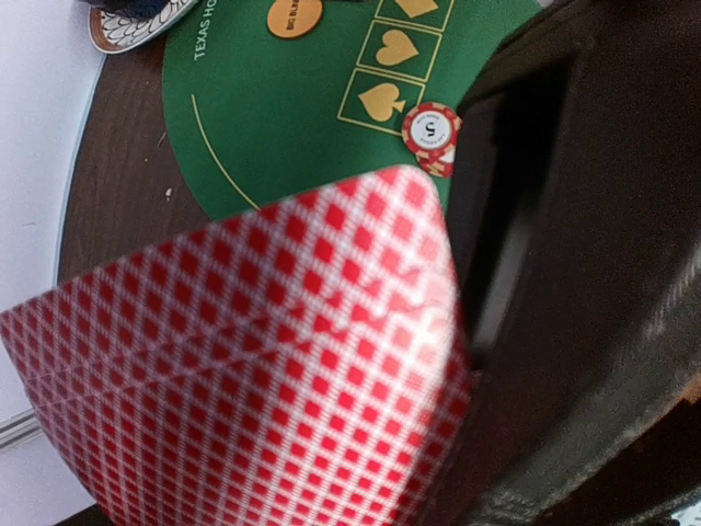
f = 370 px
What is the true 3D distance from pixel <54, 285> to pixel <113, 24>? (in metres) 0.338 metres
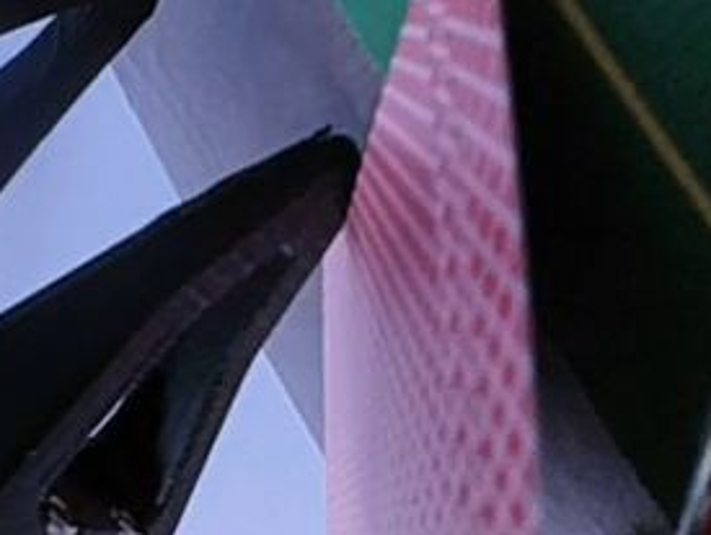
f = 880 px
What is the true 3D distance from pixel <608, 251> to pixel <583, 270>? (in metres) 0.006 metres
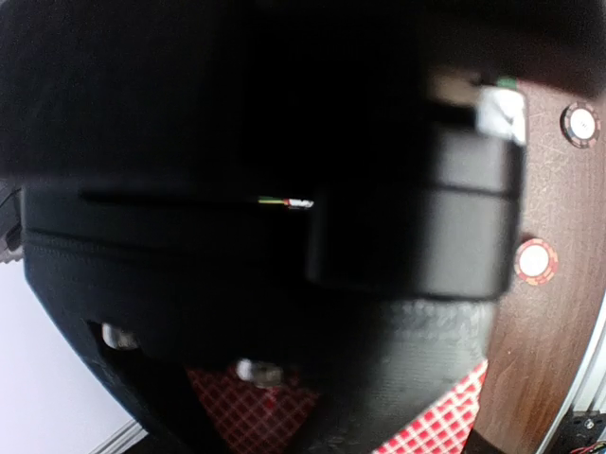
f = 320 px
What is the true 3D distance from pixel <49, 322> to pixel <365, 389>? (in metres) 0.586 metres
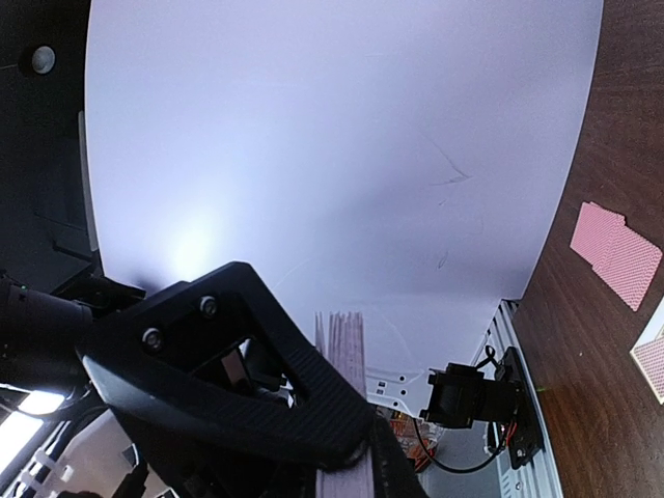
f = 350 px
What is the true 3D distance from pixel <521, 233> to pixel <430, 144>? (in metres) 0.221 metres
